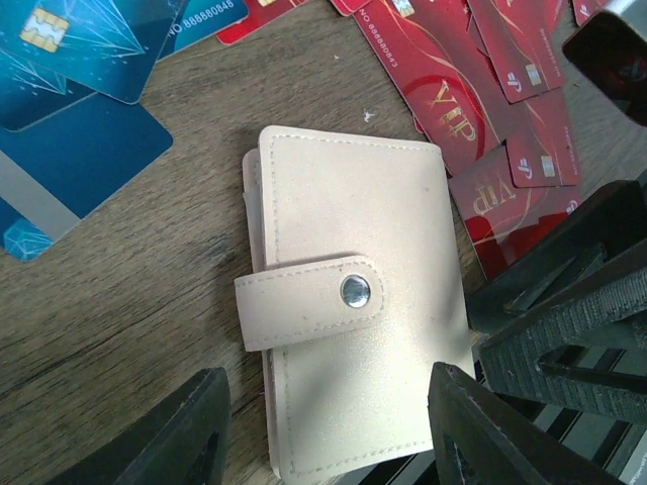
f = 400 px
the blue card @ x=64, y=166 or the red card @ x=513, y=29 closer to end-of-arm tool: The blue card
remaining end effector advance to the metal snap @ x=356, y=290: 1.2 inches
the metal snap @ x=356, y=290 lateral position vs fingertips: 0.3 inches to the right
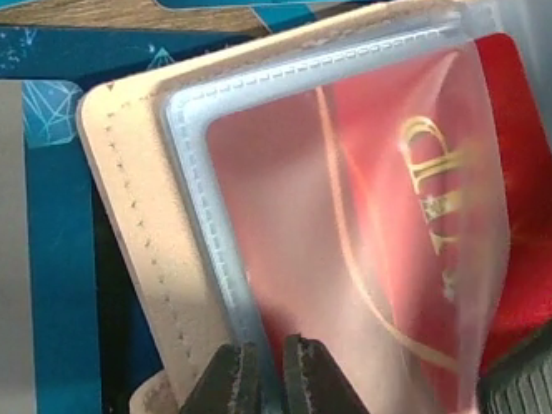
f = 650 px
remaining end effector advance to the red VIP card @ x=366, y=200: 0.8 inches
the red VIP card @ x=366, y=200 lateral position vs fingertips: 0.6 inches to the right
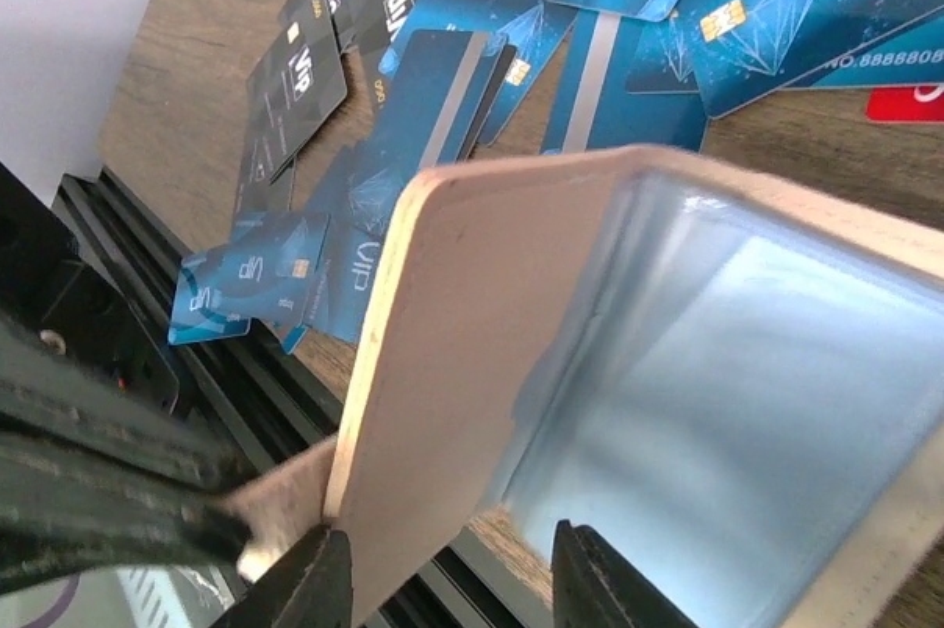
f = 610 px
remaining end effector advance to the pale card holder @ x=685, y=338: 2.1 inches
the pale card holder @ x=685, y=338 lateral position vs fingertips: 2.1 inches to the right
